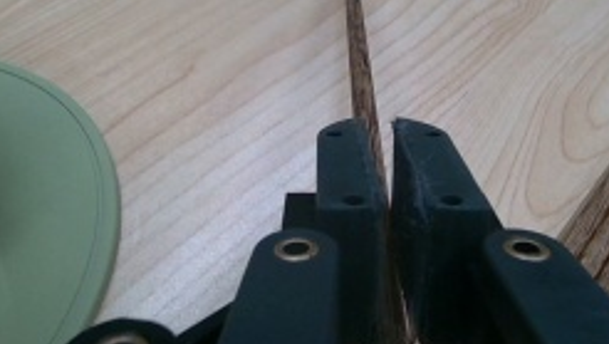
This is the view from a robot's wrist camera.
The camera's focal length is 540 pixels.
From where the camera stands, is the spot at (449,45) or the spot at (498,263) closer? The spot at (498,263).
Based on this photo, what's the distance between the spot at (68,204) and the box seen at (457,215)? No box in view, so I can't say.
Estimate depth: the green saucer. About 14.9 centimetres.
